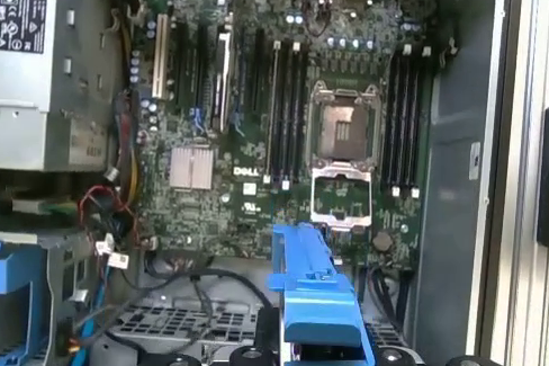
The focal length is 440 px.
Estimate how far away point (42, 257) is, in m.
0.378
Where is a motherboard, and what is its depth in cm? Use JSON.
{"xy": [285, 101], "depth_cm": 46.7}
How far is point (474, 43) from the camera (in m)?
0.372
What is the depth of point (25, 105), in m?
0.323
